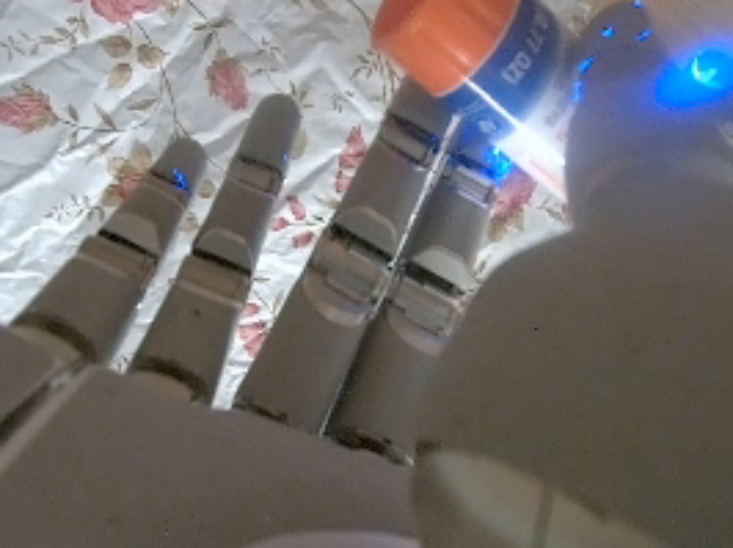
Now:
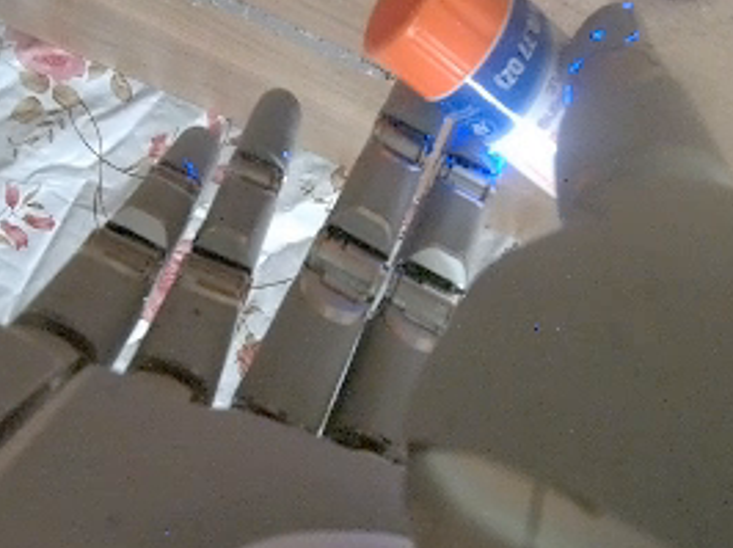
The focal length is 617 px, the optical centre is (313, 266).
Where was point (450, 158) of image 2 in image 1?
moved
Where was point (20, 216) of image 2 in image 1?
out of view
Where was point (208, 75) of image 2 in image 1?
out of view
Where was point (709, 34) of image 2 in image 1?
out of view
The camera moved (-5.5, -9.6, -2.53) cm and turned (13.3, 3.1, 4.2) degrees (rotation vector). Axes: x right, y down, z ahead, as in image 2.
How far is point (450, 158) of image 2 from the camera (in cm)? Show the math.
In image 1: it moved, so can't triangulate
Depth ≈ 13.6 cm
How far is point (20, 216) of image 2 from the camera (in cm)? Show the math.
In image 1: out of view, so can't triangulate
Depth ≈ 49.7 cm
